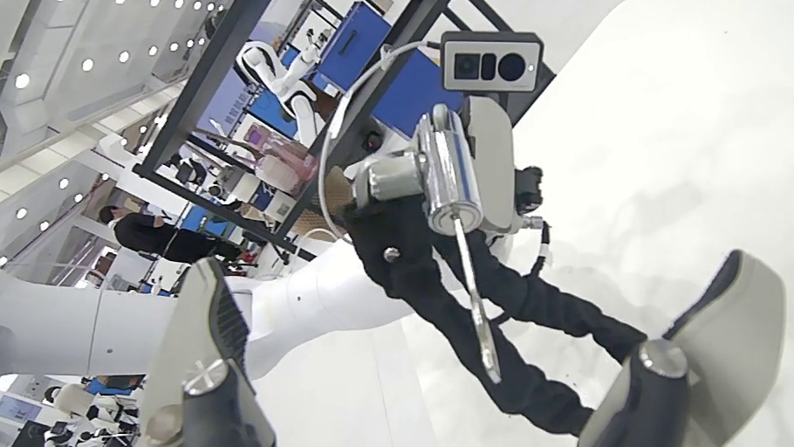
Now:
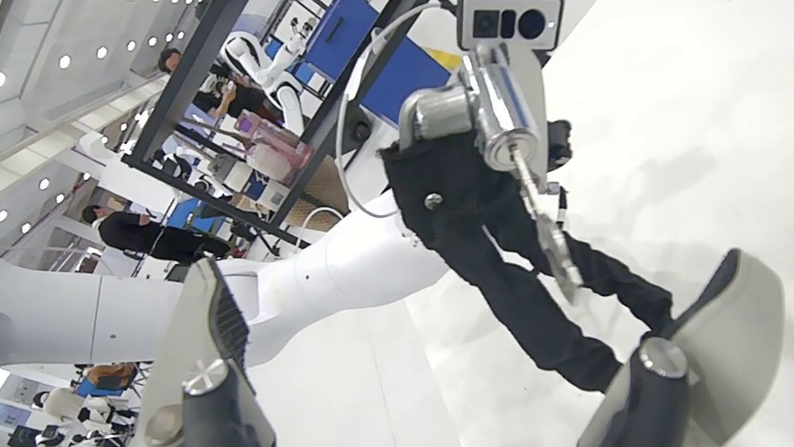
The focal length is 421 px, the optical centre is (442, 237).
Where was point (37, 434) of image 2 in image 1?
[47, 430]
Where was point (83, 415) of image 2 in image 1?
[92, 413]
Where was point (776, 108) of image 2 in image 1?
[766, 145]
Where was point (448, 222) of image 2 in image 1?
[406, 275]
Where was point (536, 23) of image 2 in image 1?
[516, 66]
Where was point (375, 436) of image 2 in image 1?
[375, 446]
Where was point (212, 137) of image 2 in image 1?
[223, 147]
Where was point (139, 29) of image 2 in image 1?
[161, 34]
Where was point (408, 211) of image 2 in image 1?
[369, 262]
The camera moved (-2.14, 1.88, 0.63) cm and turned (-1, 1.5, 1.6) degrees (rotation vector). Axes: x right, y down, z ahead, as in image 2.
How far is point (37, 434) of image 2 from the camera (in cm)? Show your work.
Same point in image 1: (47, 430)
Lens distortion: too large to triangulate
Estimated depth: about 368.8 cm
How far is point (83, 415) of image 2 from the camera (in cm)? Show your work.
Same point in image 1: (92, 413)
Lens distortion: too large to triangulate
Estimated depth: about 394.9 cm
